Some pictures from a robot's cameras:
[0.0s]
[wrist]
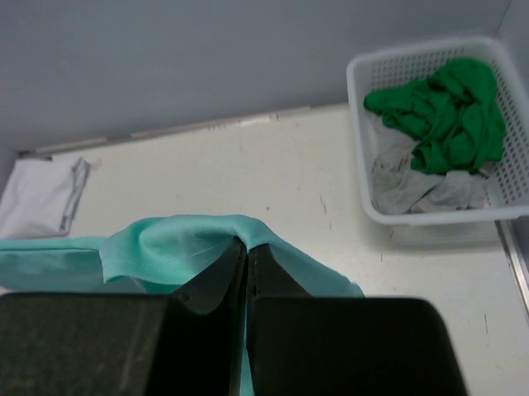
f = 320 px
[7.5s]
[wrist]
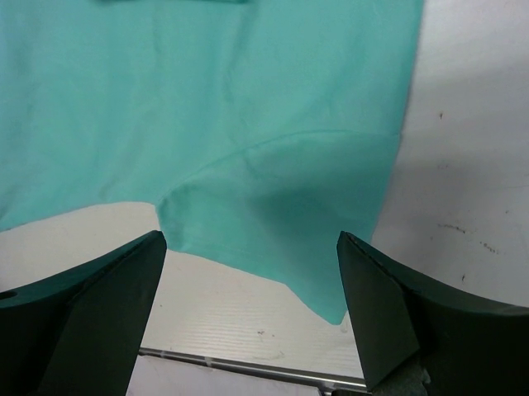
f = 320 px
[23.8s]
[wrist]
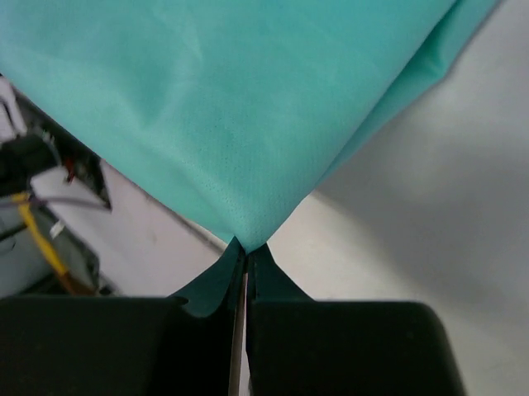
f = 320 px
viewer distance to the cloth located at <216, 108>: 12.9 cm
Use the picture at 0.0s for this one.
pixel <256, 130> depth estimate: 73.0 cm
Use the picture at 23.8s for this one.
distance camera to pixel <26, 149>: 44.4 cm
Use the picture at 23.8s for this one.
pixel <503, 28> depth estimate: 12.3 cm
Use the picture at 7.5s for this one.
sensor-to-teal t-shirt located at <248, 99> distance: 19.8 cm
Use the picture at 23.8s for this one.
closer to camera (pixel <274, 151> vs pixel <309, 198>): pixel <274, 151>
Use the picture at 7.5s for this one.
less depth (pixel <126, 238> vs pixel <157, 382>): pixel <126, 238>
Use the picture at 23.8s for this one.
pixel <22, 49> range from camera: 16.9 cm
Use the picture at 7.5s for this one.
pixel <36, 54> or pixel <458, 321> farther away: pixel <36, 54>
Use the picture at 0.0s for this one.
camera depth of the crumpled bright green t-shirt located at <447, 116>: 55.3 cm
